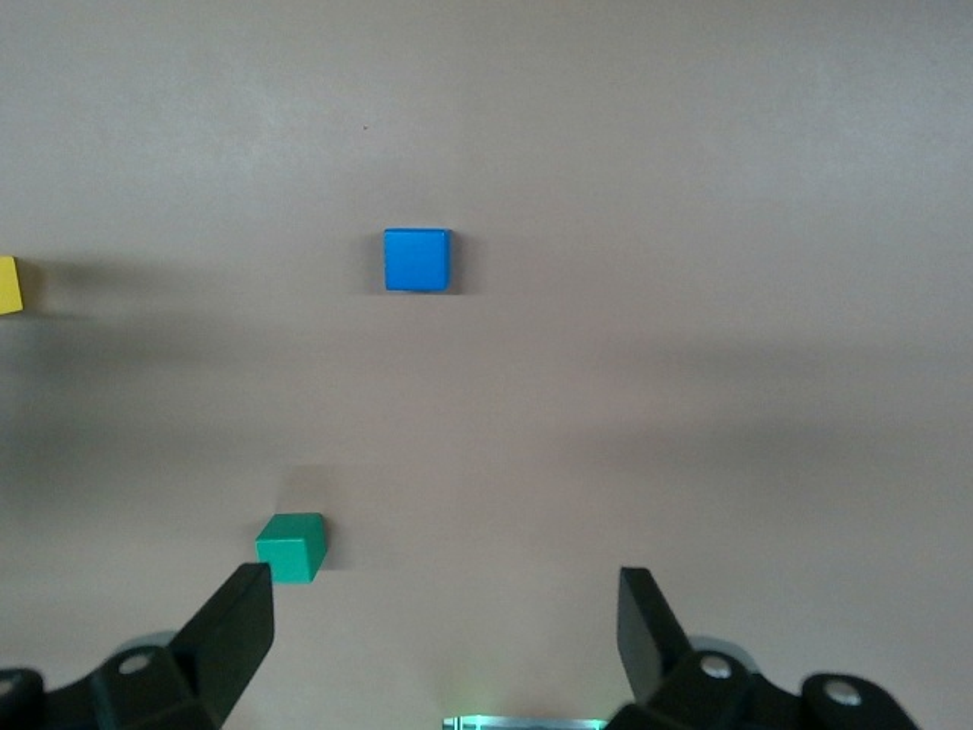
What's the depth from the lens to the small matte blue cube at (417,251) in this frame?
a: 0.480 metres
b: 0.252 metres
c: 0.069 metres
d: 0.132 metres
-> a
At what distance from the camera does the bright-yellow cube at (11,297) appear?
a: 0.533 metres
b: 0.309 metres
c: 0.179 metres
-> a
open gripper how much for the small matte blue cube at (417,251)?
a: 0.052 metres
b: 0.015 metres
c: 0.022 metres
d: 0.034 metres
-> a
